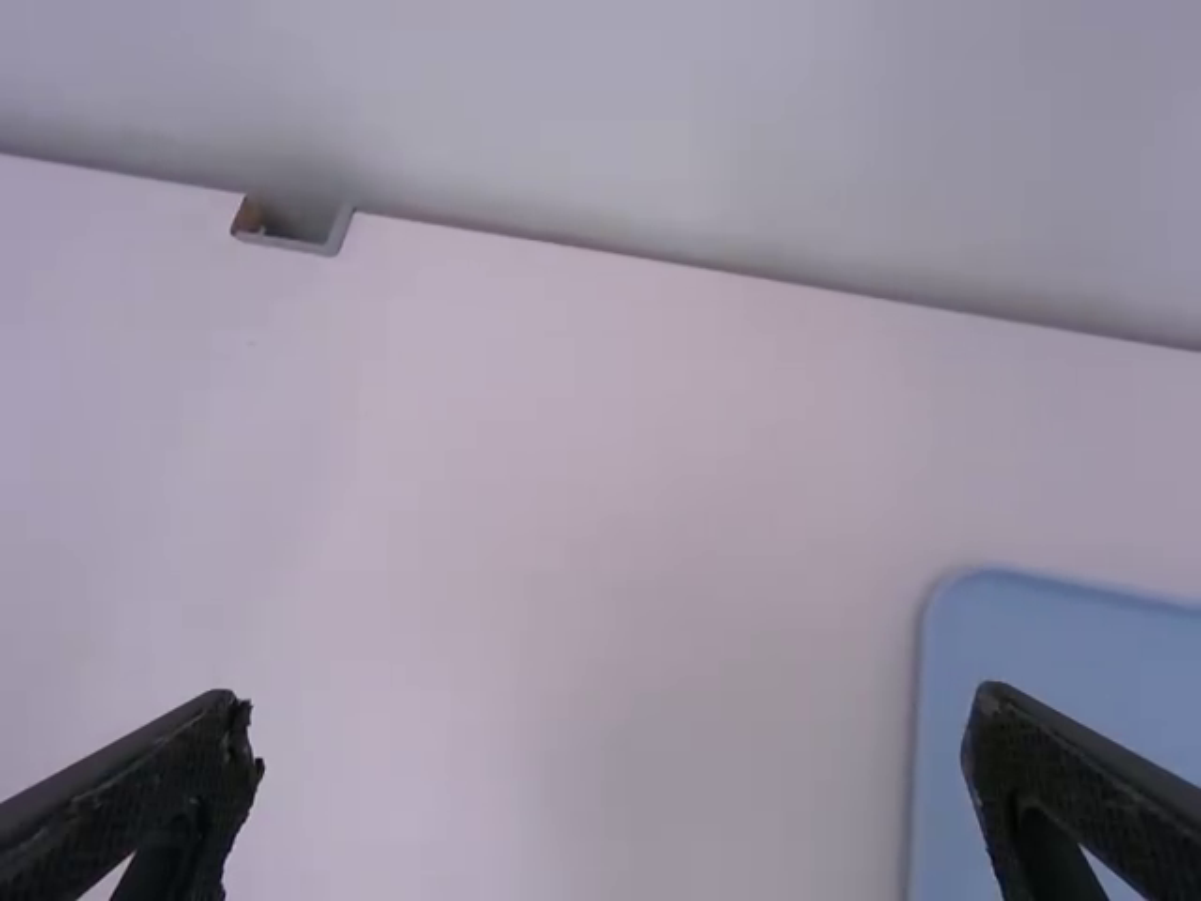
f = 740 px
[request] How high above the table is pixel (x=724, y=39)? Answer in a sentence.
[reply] It's 12.1 cm up.
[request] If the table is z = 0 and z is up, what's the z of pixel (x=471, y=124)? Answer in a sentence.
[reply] Its height is 5.3 cm.
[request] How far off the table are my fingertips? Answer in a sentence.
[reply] I'd estimate 24.2 cm.
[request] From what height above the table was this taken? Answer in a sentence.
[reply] It's 34.3 cm up.
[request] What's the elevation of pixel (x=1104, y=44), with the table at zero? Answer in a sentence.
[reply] It's 14.3 cm up.
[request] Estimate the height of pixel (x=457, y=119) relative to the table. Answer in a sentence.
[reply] Its height is 5.5 cm.
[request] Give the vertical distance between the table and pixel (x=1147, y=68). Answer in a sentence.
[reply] Its height is 13.6 cm.
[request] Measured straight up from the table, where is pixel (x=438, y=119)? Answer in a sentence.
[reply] Its height is 5.3 cm.
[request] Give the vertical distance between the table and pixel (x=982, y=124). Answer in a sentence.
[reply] Its height is 10.0 cm.
